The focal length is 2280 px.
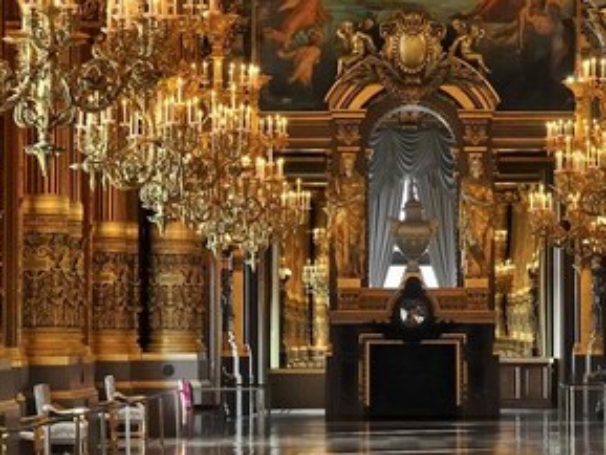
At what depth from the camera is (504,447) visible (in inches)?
1377

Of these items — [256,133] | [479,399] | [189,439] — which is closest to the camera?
[256,133]

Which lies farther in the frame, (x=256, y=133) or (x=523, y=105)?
(x=523, y=105)

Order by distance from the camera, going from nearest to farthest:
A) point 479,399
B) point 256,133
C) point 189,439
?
point 256,133 → point 189,439 → point 479,399

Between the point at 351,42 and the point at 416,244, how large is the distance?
5257 mm

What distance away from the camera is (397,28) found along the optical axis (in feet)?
165

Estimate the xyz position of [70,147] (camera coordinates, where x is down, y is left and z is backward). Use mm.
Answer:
(-1204, 3510, -34580)

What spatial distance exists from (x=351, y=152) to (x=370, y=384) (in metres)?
5.21

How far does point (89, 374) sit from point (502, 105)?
19.2m

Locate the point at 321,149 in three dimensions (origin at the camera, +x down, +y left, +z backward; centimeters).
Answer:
(-175, -42, -5124)

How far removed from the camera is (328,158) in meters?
51.2

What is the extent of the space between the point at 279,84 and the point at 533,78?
5.75 meters

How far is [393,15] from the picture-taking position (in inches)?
1999

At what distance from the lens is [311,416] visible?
5119 cm

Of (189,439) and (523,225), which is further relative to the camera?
(523,225)

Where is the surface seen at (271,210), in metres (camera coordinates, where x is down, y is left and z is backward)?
(-0.26, 0.49, -35.26)

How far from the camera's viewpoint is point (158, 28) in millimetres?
18215

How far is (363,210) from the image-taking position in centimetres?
5143

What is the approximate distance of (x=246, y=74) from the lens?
3056 cm

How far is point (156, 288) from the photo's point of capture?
40.5m

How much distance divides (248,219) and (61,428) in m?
4.77

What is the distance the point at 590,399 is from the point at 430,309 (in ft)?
13.9
